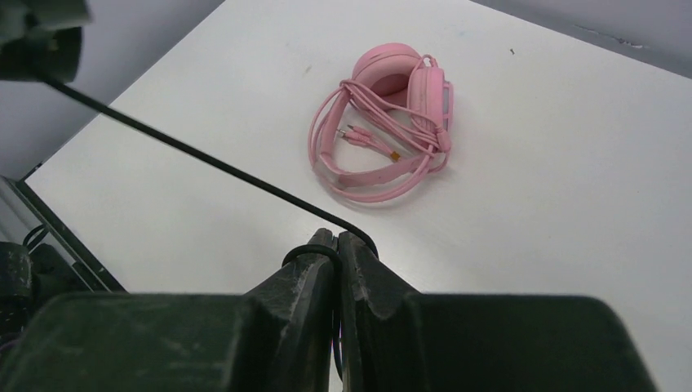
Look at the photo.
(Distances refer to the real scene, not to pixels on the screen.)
The distance from the spot at pixel (218, 149) to the spot at pixel (246, 331) is 54.9cm.
Of the pair the spot at pixel (453, 33) and the spot at pixel (476, 131), the one farther out is the spot at pixel (453, 33).
The z-distance from the camera to the spot at pixel (570, 114) is 48.8cm.
The camera is separated from the spot at pixel (218, 149) by 54.7cm.
Comparing how far the spot at pixel (459, 279) and the spot at pixel (246, 331) are from the camera, the nearer is the spot at pixel (246, 331).
The spot at pixel (516, 124) has a depth from the camera of 49.4cm.
distance from the spot at pixel (453, 33) to the spot at pixel (459, 279) is roughly 40.2cm
